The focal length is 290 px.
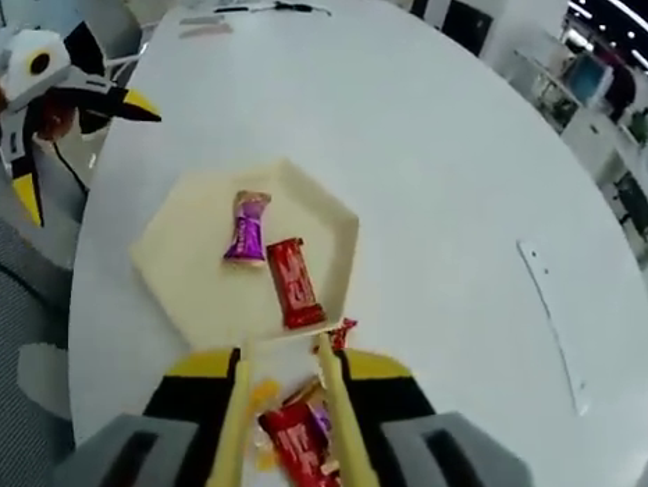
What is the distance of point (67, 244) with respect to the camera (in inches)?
9.97

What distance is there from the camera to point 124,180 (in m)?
0.301

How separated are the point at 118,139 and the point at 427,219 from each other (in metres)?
0.451

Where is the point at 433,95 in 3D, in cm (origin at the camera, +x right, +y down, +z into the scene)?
(25.6, -32.5, 56.6)

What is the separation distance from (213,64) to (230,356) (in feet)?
1.922

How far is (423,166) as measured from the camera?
0.414 meters

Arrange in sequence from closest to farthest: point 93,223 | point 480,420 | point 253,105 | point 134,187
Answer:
point 480,420 < point 93,223 < point 134,187 < point 253,105

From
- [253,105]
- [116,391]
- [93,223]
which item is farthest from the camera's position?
[253,105]

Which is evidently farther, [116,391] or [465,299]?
[465,299]

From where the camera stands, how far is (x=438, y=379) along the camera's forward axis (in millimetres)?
254

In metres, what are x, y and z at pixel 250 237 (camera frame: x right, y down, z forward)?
(-0.069, -0.006, 0.272)

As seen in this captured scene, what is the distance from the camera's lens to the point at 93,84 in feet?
0.653

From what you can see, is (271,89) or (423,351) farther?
(271,89)

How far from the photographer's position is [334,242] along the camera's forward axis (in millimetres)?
301

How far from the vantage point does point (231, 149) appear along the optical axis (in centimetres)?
35.9

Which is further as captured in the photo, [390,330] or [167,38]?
[167,38]

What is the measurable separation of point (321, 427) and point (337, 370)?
5.32 inches

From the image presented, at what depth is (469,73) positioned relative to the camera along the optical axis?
736mm

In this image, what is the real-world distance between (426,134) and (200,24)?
0.705m

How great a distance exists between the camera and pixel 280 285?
0.263 meters

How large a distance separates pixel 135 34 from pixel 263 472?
170.7cm

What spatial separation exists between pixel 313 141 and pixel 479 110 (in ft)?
1.553

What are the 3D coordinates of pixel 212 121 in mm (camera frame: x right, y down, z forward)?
(-163, -180, 383)
